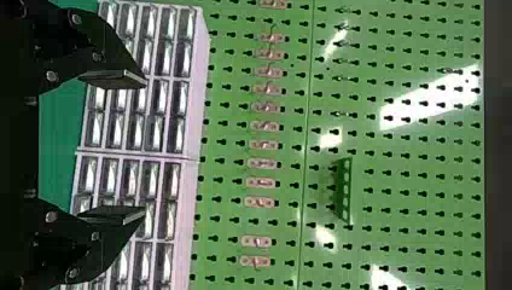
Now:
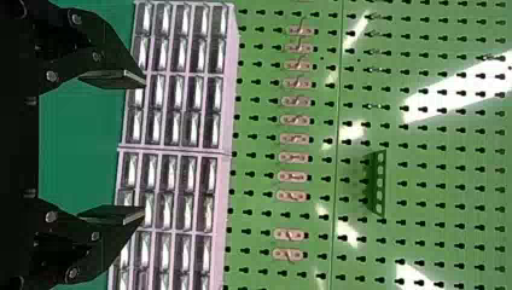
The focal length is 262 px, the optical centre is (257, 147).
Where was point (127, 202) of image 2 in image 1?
[83, 207]
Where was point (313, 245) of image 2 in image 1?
[280, 252]
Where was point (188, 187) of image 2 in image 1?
[150, 193]
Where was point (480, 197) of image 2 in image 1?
[440, 203]
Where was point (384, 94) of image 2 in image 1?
[352, 103]
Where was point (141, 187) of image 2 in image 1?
[100, 193]
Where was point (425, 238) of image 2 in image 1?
[390, 243]
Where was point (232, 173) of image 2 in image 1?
[200, 178]
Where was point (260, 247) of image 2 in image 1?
[227, 254]
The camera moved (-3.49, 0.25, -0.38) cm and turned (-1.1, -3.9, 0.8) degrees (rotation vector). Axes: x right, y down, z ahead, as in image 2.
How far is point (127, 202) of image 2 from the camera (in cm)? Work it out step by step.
Match in image 1: (83, 207)
Lens distortion: small
With the camera's turn undone = (83, 207) rotated by (1.1, 3.9, -0.8) degrees = (109, 202)
Shift in x = 109 − 127 = -18 px
Pixels from centre = 109 − 257 = -148 px
Depth = (focal length × move right − pixels from centre × move ahead) ÷ shift = (262 × (-3.49) − (-148) × (-0.38)) ÷ (-18) = (-914.38 − 56.24) ÷ (-18) = -970.62 ÷ (-18) = 53.9 cm
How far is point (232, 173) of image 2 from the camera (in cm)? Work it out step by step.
Match in image 1: (200, 178)
Lens distortion: small
With the camera's turn undone = (200, 178) rotated by (1.1, 3.9, -0.8) degrees = (219, 173)
Shift in x = 219 − 232 = -13 px
Pixels from centre = 219 − 257 = -38 px
Depth = (focal length × move right − pixels from centre × move ahead) ÷ shift = (262 × (-3.49) − (-38) × (-0.38)) ÷ (-13) = (-914.38 − 14.44) ÷ (-13) = -928.82 ÷ (-13) = 71.4 cm
